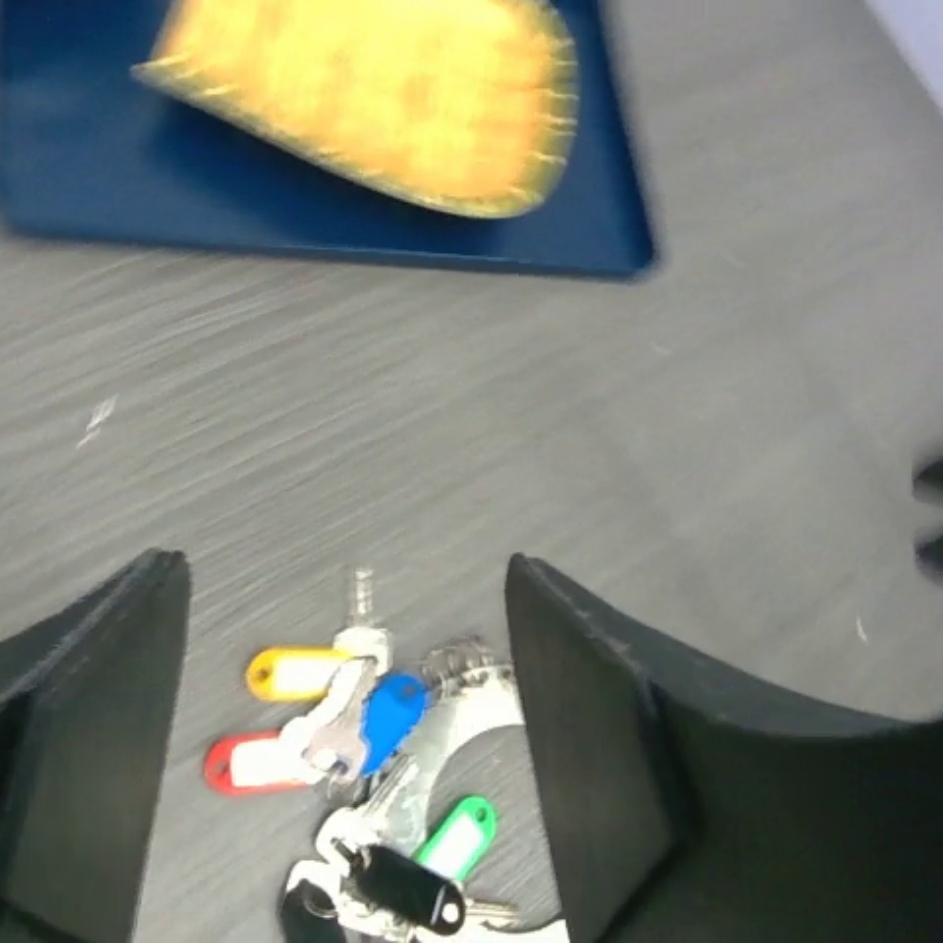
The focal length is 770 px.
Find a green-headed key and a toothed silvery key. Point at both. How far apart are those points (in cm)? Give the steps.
Green-headed key: pixel (464, 835), depth ≈ 32.6 cm
Toothed silvery key: pixel (289, 672), depth ≈ 32.4 cm
Difference in the image plane ≈ 10.2 cm
Depth difference = 32.6 − 32.4 = 0.2 cm
Distance = √(difference in the image plane² + depth difference²) = √(10.2² + 0.2²) = 10.2 cm
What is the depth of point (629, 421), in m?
0.419
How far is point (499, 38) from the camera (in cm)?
43.9
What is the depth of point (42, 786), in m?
0.085
